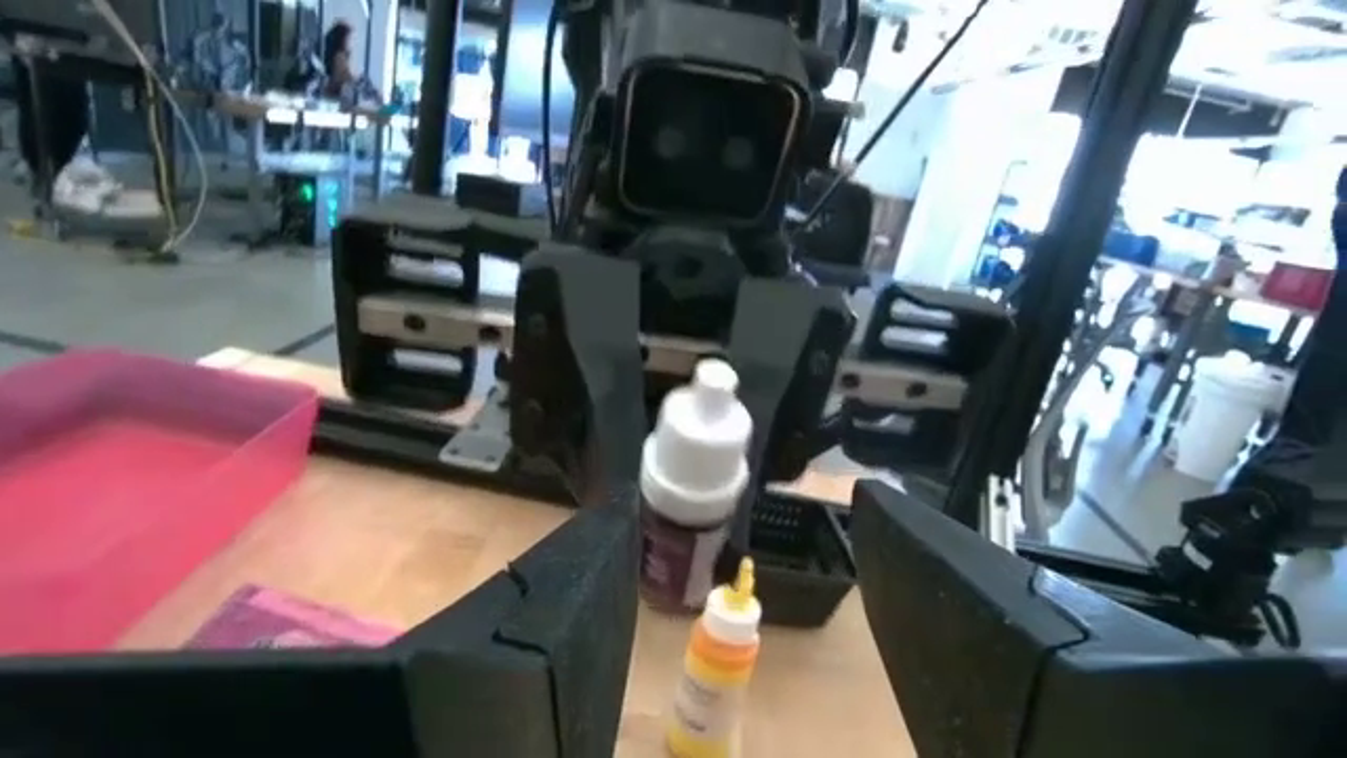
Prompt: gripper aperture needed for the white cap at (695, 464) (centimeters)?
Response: About 1.6 cm

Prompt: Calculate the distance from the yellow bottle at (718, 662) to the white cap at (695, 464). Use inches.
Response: About 10.2 in

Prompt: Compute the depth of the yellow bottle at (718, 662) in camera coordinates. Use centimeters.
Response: About 33.5 cm

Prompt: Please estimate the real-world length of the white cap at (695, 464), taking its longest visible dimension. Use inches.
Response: About 1.1 in

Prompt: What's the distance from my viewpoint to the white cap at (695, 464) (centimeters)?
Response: About 10.9 cm

